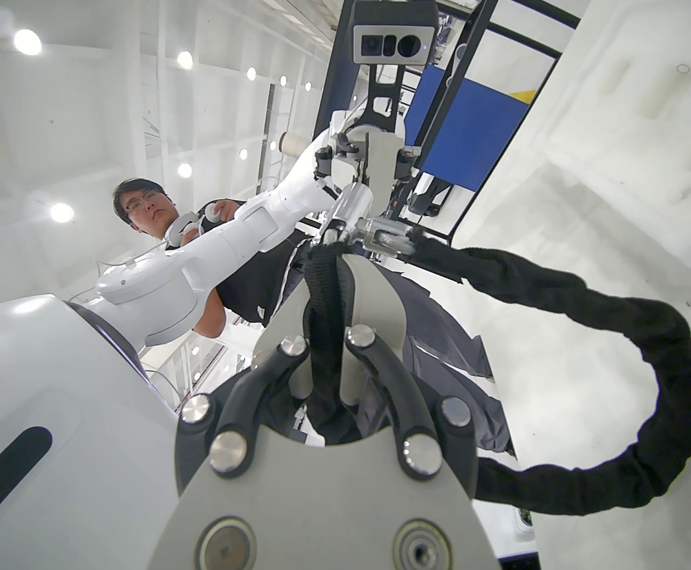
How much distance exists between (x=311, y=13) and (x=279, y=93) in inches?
56.64

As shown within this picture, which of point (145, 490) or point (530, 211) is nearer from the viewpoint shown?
point (145, 490)

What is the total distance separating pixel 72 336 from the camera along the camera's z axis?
0.760 feet

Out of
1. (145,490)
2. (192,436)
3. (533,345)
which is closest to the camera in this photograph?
(192,436)

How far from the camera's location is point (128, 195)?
1.012 m

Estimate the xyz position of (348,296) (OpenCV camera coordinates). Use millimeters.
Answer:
(2, 7, 96)

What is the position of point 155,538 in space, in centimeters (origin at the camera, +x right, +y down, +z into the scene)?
(-16.0, 22.1, 19.7)

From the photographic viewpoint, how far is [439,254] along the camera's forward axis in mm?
115

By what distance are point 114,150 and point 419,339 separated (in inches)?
126.01

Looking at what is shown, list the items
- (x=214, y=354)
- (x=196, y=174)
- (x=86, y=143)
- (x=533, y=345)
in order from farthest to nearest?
(x=214, y=354)
(x=196, y=174)
(x=86, y=143)
(x=533, y=345)

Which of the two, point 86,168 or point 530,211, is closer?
point 530,211

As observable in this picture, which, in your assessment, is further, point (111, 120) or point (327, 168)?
point (111, 120)

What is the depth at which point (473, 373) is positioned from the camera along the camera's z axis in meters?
1.036

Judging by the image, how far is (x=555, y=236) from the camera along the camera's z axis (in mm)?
324

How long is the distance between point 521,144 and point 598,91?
196 millimetres

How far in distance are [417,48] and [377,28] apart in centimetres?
3.6

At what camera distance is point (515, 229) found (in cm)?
41.5

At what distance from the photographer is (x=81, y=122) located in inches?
78.55

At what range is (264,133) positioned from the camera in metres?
4.451

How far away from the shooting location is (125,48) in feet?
6.700

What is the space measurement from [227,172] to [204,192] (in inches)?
21.23

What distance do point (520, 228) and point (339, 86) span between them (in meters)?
0.685

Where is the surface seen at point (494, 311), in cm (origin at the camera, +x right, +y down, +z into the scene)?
(23.3, 5.2, 39.5)
